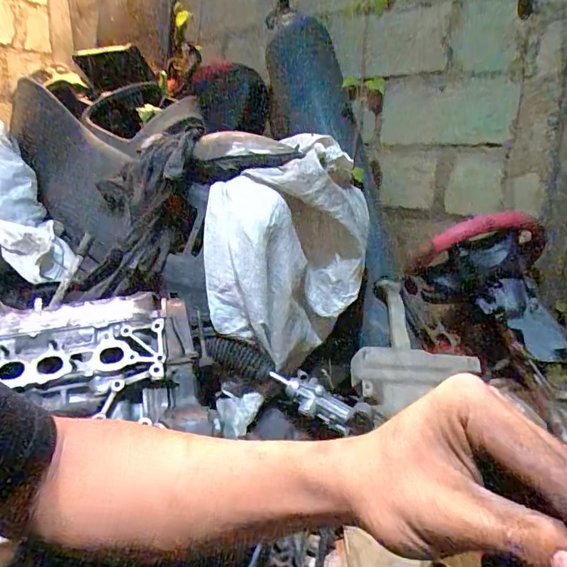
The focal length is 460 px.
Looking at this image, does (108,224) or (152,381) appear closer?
(152,381)

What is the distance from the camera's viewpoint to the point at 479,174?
117.3 centimetres

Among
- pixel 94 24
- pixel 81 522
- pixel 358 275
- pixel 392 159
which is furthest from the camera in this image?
pixel 94 24

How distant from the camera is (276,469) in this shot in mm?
253

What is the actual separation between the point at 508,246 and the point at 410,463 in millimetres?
916

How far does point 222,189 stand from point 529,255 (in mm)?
694

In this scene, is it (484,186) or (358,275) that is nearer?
(358,275)

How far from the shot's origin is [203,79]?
1.187 meters

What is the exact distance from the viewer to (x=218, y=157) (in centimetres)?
101.2

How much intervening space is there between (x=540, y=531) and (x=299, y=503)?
120mm

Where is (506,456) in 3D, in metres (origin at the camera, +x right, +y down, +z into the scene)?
(0.088, 0.068, 0.180)

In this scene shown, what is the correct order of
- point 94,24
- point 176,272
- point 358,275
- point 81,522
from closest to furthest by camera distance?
point 81,522 < point 358,275 < point 176,272 < point 94,24

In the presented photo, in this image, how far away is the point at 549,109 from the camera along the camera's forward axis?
3.335 feet

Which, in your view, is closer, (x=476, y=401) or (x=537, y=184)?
(x=476, y=401)

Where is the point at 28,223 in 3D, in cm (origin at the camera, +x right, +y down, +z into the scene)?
(-75.1, -17.7, 134.6)

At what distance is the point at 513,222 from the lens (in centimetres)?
94.3

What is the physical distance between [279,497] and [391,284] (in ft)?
2.957

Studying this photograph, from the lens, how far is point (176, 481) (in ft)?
0.917

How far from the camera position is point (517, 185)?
3.836ft

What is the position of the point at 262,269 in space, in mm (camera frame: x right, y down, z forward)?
(-43, -29, 946)

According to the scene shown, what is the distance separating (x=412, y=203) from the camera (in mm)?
1283

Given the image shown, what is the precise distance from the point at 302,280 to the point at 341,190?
8.94 inches

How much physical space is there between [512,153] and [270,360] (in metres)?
0.767
